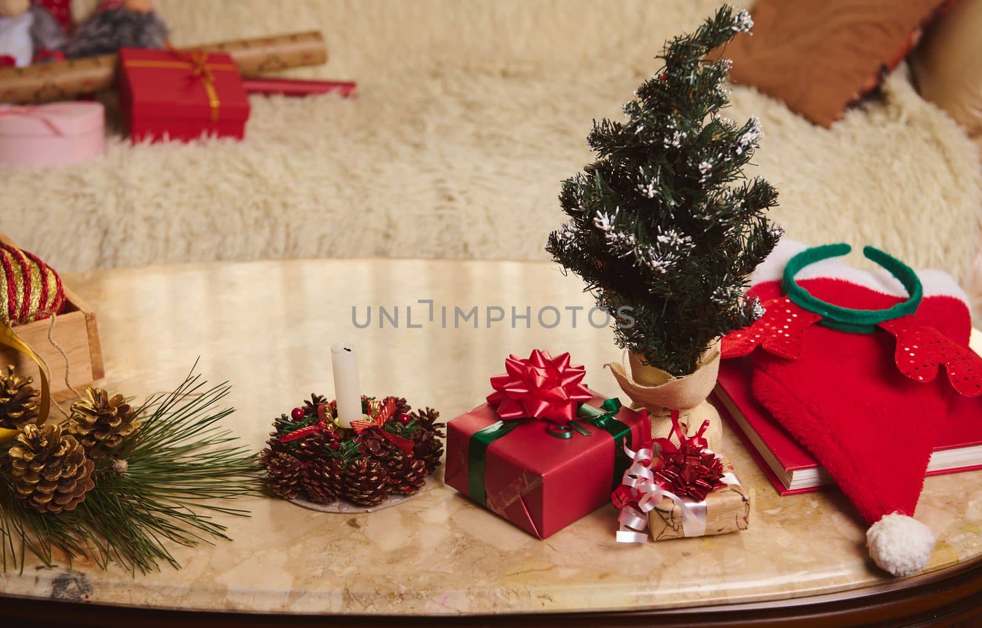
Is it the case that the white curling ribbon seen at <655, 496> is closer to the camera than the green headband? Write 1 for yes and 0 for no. 1
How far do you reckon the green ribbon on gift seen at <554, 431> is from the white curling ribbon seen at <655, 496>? 0.102 m
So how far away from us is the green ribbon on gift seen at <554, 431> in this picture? 1.110 m
